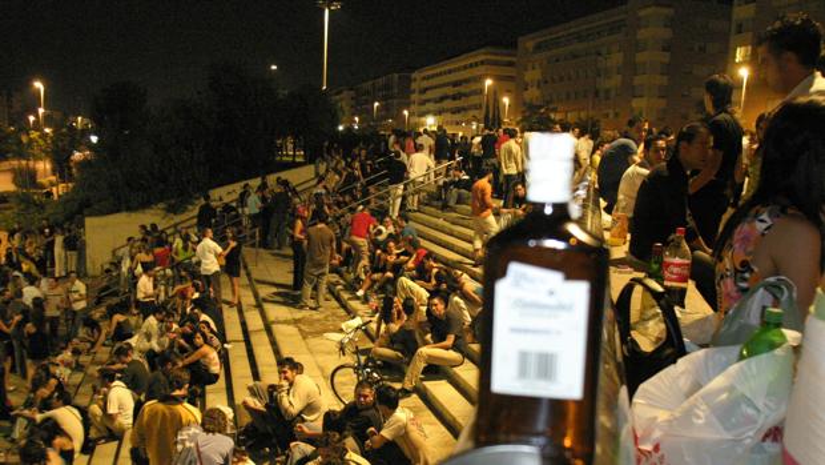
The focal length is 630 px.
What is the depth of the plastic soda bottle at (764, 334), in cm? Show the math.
Endpoints: (772, 307), (742, 360)
Physical size ≈ 10.2 cm
Size in pixels = sqrt((772 - 742)^2 + (360 - 307)^2) = 61 px
Distance from the camera = focal length * physical size / size in pixels = 630 * 10.2 / 61 = 105.3 cm
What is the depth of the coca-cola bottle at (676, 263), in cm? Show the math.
Endpoints: (683, 227), (674, 304)
Physical size ≈ 33.5 cm
Size in pixels = sqrt((683 - 674)^2 + (304 - 227)^2) = 78 px
Distance from the camera = focal length * physical size / size in pixels = 630 * 33.5 / 78 = 270.6 cm
